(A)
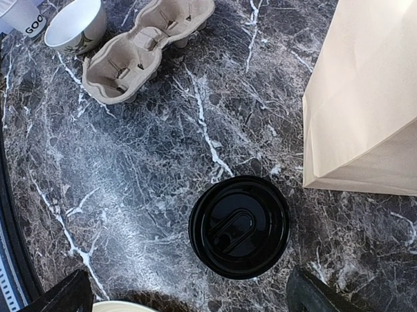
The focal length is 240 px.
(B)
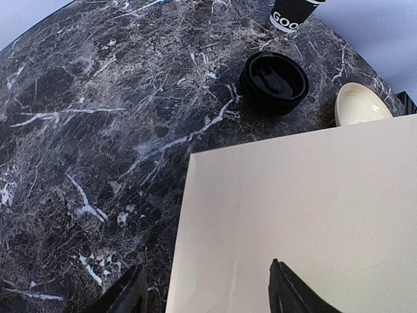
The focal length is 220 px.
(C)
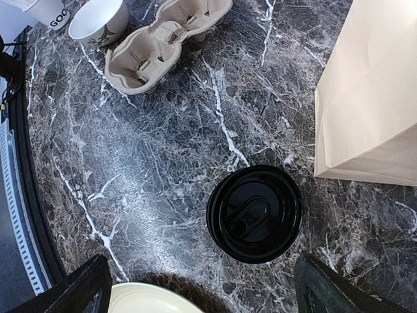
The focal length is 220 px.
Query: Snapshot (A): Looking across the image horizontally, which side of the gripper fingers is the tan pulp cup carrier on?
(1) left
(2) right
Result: 1
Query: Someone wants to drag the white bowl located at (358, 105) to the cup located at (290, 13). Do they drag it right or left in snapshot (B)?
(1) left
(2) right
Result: 1
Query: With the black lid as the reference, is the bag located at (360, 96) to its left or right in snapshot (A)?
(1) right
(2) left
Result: 1
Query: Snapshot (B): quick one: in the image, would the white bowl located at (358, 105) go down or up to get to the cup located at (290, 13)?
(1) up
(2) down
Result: 1
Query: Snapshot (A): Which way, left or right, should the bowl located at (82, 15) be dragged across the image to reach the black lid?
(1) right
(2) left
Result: 1
